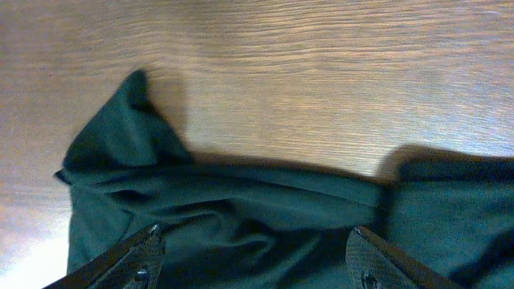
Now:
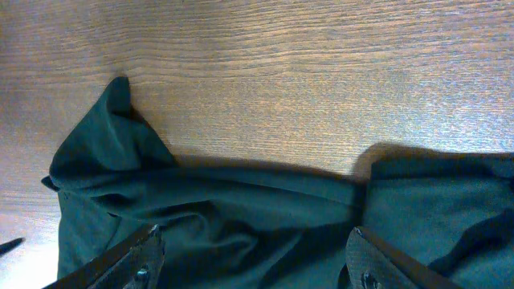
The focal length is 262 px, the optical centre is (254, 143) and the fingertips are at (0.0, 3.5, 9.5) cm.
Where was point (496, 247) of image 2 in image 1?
out of view
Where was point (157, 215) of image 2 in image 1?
[171, 213]
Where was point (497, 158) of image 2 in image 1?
out of view
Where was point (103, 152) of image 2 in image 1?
[118, 147]
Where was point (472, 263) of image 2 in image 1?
[500, 270]
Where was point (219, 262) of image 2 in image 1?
[235, 262]
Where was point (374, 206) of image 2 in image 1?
[399, 209]
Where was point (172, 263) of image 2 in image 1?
[185, 262]
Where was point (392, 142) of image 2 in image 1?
[419, 144]
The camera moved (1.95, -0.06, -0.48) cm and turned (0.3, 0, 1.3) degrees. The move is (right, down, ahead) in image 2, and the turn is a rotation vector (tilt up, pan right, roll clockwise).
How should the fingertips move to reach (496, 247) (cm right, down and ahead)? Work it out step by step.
Same point in image 1: out of view, so can't triangulate
Depth by eye ≈ 19.6 cm
Right of the camera ≈ 18.3 cm
Down from the camera ≈ 7.9 cm
From the fingertips = (right, down, depth) − fingertips = (18.3, 7.9, 19.6) − (0.0, 3.5, 9.5) = (18.3, 4.4, 10.1) cm
Between the fingers? no
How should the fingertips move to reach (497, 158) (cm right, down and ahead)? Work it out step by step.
Same point in image 1: out of view, so can't triangulate
Depth by eye ≈ 19.2 cm
Right of the camera ≈ 18.1 cm
Down from the camera ≈ 1.1 cm
From the fingertips = (right, down, depth) − fingertips = (18.1, 1.1, 19.2) − (0.0, 3.5, 9.5) = (18.1, -2.4, 9.7) cm
Between the fingers? no
